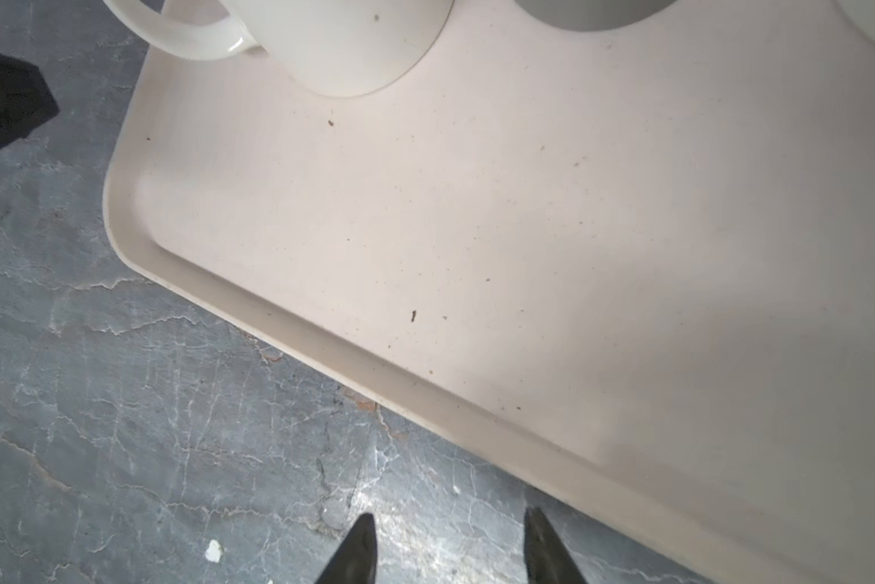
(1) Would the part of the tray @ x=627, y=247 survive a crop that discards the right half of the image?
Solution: no
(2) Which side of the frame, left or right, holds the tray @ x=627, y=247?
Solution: right
